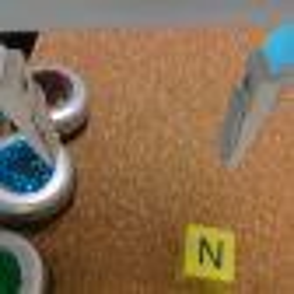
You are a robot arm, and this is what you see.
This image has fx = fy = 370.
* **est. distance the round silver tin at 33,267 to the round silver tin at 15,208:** 4 cm
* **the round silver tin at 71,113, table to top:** 4 cm
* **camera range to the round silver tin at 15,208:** 25 cm
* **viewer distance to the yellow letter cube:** 26 cm
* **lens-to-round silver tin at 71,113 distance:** 30 cm
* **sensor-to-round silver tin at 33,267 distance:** 24 cm
